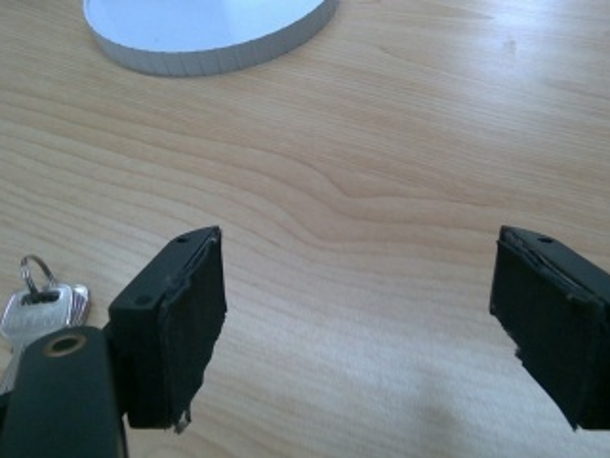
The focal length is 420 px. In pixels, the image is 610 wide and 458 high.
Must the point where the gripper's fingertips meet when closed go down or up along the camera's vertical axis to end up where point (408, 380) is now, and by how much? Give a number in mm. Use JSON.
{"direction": "down", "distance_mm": 45}

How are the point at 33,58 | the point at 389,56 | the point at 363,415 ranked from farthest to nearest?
the point at 33,58 → the point at 389,56 → the point at 363,415

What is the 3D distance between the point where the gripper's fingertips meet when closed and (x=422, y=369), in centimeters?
5.7

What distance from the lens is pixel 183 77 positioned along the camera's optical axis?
242 millimetres

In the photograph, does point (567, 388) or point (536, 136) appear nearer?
point (567, 388)

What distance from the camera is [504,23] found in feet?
0.798

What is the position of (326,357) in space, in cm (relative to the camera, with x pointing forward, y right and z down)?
(14.6, 0.8, 4.5)

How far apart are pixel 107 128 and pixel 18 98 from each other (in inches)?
2.73

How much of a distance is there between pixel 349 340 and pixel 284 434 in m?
0.037

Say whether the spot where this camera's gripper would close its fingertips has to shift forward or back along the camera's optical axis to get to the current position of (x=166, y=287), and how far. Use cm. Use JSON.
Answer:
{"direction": "back", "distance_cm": 4.0}

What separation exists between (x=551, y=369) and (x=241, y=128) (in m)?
0.177

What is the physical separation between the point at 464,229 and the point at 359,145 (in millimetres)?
64

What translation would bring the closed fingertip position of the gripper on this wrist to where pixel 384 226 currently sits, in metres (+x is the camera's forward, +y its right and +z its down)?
(0.061, 0.019, -0.008)

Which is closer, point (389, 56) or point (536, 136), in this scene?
point (536, 136)

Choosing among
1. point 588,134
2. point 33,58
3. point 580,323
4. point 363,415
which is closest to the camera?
point 580,323

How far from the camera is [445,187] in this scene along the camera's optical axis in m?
0.181

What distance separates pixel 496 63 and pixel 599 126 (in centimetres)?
6.4

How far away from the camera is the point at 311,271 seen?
0.165m

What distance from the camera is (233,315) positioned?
0.158 m

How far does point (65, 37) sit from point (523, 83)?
0.934 feet

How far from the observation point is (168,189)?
0.641ft

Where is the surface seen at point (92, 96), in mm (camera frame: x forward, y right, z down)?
(240, -121, -75)

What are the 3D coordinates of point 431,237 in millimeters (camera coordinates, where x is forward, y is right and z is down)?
(168, 52, 4)

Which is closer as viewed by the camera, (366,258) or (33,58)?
(366,258)

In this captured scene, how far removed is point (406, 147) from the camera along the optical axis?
19.6 centimetres

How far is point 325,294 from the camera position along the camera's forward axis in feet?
0.522

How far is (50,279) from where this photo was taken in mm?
173
